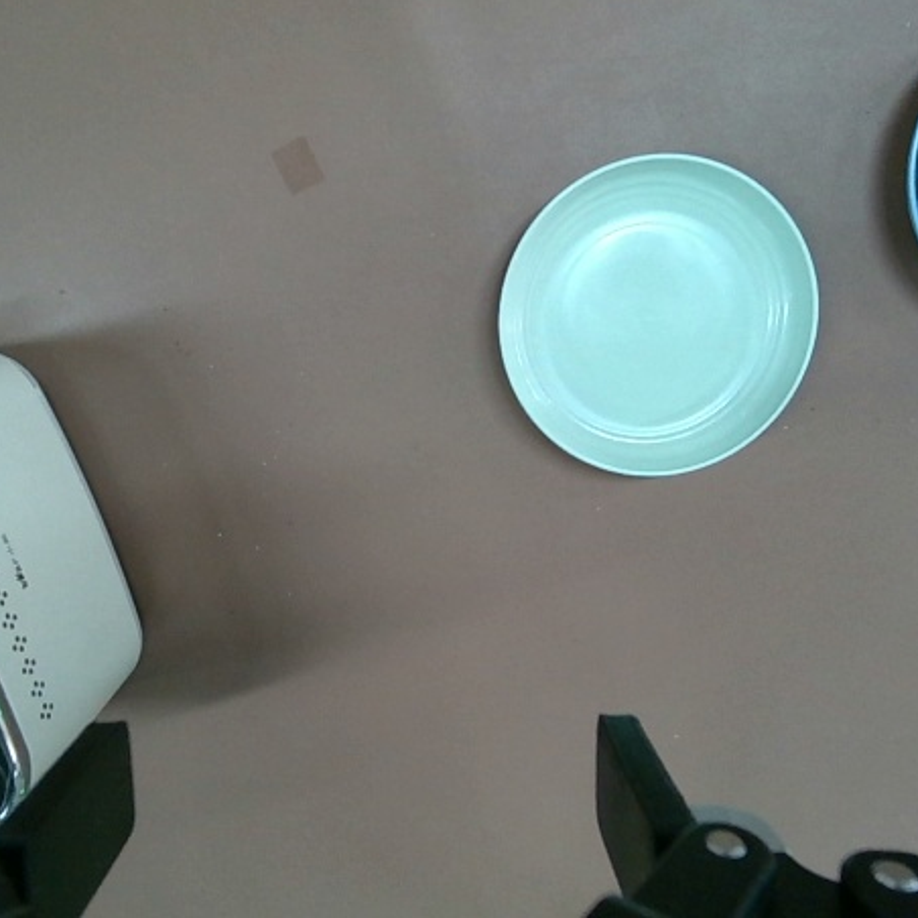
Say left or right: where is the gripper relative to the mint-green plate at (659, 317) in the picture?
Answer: left
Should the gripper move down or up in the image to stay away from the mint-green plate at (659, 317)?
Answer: down
